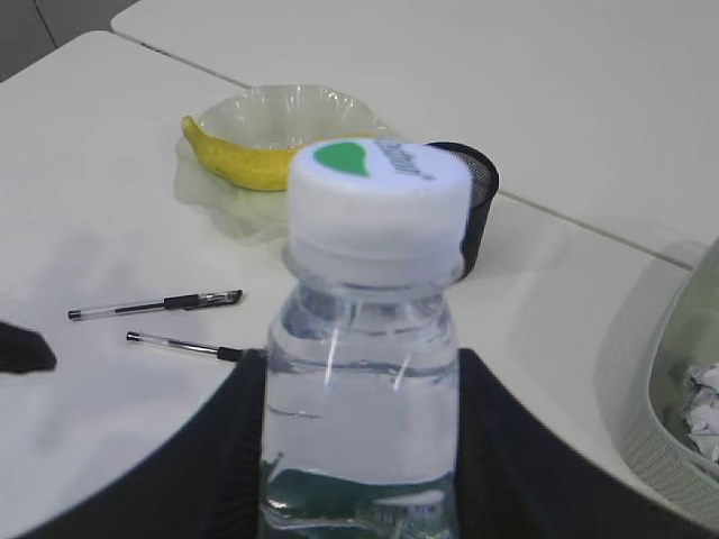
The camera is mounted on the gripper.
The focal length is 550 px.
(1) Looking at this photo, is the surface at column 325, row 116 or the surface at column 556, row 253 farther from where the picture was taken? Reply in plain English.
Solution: the surface at column 325, row 116
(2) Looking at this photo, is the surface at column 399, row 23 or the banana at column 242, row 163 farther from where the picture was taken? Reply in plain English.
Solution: the surface at column 399, row 23
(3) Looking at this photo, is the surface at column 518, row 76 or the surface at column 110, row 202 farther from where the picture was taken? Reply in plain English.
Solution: the surface at column 518, row 76
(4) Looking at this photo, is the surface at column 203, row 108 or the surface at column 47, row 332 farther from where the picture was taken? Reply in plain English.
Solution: the surface at column 203, row 108
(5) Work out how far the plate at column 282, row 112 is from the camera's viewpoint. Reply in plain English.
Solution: 628mm, roughly.
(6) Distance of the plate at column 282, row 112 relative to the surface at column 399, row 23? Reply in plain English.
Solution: Somewhere around 278mm.
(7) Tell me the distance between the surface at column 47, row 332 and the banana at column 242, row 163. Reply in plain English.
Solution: 238mm or so.
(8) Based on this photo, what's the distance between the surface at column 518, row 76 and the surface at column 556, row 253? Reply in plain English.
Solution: About 283mm, straight-line.
